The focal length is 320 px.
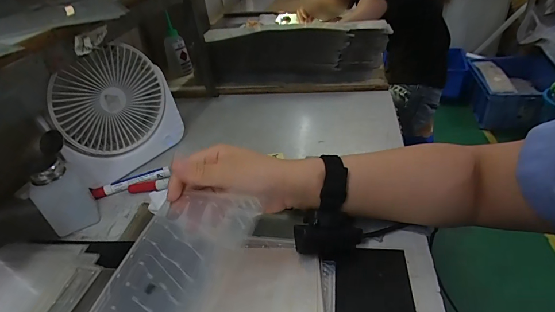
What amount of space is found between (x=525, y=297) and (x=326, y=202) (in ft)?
1.98

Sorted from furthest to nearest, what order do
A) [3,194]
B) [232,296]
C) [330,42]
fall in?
1. [330,42]
2. [3,194]
3. [232,296]

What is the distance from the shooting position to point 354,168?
0.35 metres

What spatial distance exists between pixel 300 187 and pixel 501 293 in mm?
616

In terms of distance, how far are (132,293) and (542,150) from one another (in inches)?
14.50

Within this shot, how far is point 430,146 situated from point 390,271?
154 mm

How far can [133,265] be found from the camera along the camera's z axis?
0.28 m

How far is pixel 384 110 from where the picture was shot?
2.011 ft

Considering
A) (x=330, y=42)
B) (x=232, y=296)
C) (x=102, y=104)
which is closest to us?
(x=232, y=296)

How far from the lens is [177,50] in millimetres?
841

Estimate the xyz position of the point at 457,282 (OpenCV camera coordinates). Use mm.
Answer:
(390, 274, 696)

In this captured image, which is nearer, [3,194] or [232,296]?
[232,296]

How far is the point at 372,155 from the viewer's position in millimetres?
371

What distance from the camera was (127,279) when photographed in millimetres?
265

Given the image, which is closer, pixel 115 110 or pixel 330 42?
pixel 115 110

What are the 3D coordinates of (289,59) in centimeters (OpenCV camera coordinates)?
(2.7, -21.9, 73.2)

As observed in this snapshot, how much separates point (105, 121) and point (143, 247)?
0.911ft

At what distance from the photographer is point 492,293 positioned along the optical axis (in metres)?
0.68

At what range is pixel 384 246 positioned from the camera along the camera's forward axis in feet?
1.19

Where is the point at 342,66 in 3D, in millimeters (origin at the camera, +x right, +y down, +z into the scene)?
(146, -201, 717)

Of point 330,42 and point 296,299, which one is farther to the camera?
point 330,42

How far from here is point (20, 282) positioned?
1.135 ft

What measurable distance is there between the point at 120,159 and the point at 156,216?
0.25 m
